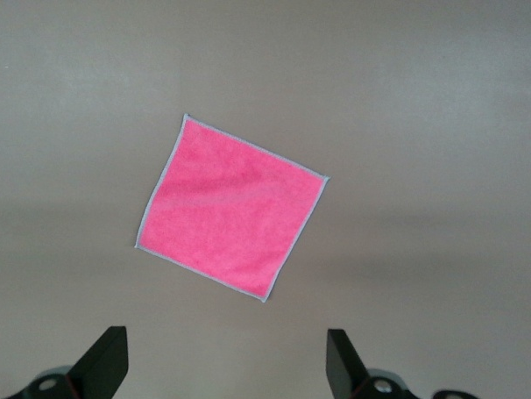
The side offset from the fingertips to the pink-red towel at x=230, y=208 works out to 0.9 inches to the left.
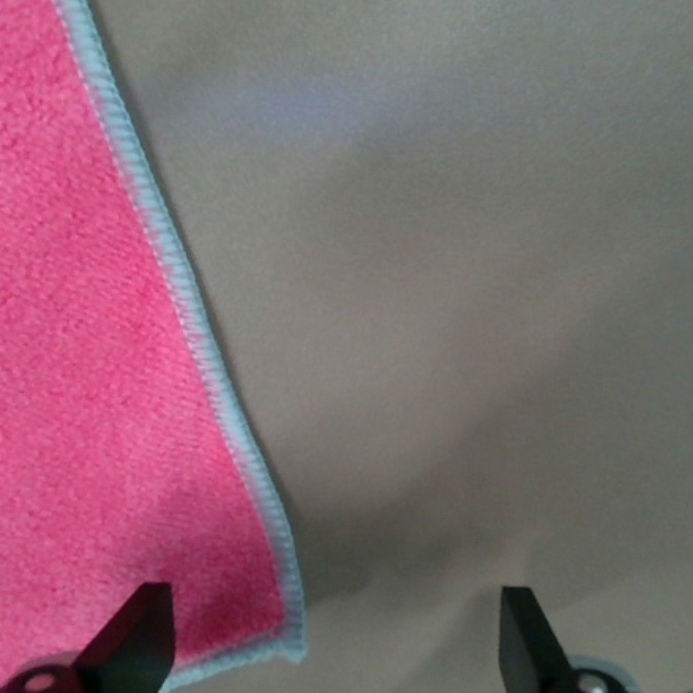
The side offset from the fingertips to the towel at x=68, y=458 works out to 2.5 inches to the left.
